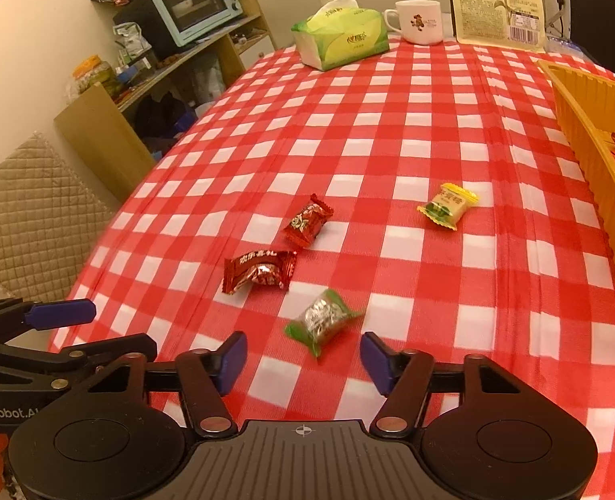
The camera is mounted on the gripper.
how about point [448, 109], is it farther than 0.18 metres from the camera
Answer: yes
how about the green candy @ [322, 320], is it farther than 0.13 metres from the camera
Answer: yes
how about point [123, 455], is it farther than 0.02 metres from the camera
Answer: yes
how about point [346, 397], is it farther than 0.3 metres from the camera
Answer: no
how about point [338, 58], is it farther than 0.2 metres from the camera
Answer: yes
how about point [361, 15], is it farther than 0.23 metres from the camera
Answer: yes
